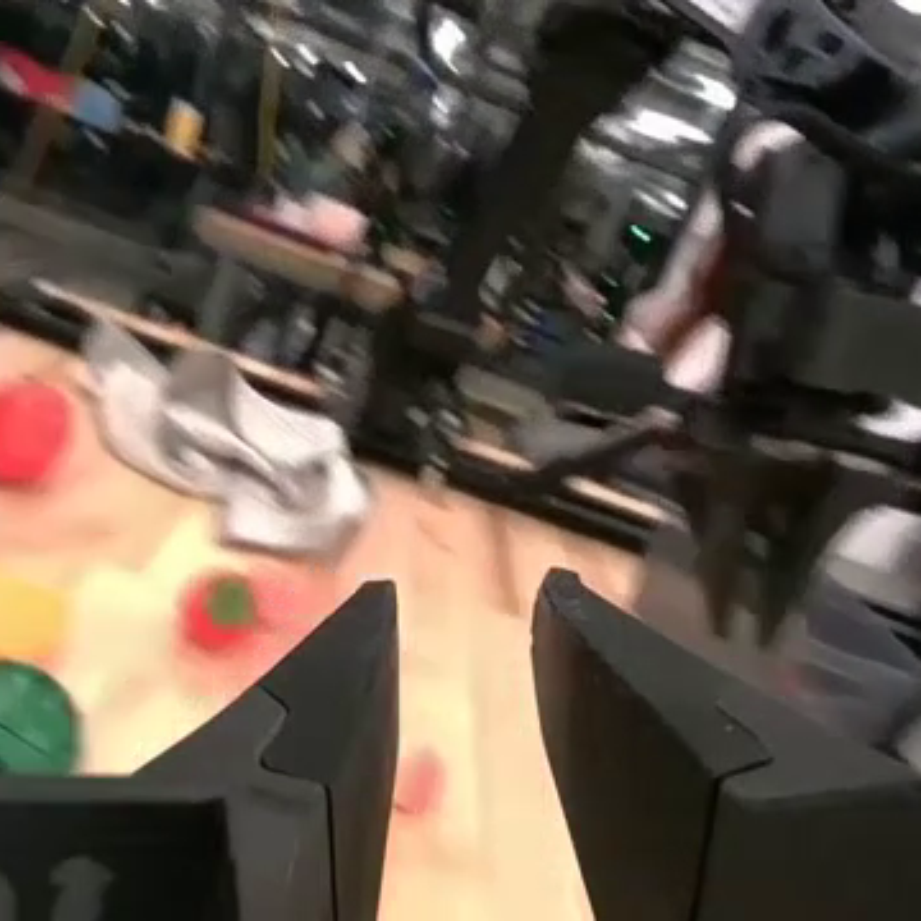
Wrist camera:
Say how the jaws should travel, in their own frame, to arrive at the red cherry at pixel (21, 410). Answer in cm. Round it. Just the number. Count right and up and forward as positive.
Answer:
-23, -8, 38
